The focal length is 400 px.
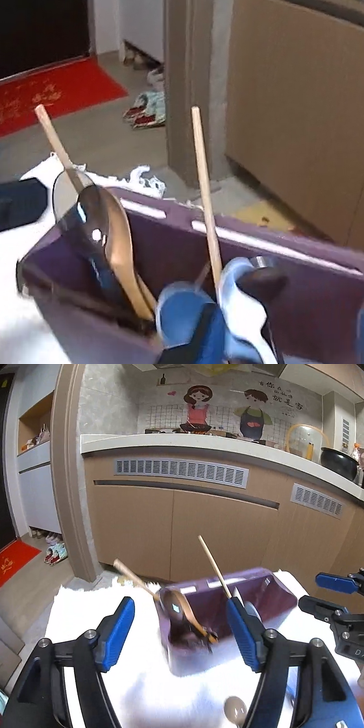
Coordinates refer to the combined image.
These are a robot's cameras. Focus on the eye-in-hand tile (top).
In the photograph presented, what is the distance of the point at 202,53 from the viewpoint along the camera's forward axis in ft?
3.316

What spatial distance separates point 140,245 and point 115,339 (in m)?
0.082

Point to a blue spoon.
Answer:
(182, 311)

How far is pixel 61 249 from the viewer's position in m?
0.231

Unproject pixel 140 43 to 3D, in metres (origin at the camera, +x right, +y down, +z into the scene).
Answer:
(-0.239, -0.710, 1.989)

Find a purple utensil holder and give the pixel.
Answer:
(107, 321)

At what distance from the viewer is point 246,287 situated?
20.8cm

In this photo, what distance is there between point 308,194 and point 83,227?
0.803 meters

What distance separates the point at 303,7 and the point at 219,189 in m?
0.644

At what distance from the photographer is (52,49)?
221.7 centimetres

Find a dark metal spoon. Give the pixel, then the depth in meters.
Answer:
(264, 280), 0.208 meters

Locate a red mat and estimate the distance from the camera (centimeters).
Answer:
[36, 97], 194.0 centimeters

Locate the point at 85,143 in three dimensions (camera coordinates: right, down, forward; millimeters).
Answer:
(-383, -153, 1544)

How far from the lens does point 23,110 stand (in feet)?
6.028

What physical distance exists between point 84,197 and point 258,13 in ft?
2.652

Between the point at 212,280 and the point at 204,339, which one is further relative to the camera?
the point at 212,280

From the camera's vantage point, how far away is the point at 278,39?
857 mm

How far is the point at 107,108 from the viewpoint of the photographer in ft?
5.806

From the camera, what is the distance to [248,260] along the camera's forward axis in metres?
0.213

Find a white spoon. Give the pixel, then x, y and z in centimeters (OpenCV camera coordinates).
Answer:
(246, 308), at (3.3, 6.7, 20.4)

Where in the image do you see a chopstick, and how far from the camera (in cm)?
(205, 185), 21.9 cm

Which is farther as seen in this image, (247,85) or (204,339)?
(247,85)

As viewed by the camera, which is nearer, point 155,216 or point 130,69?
point 155,216
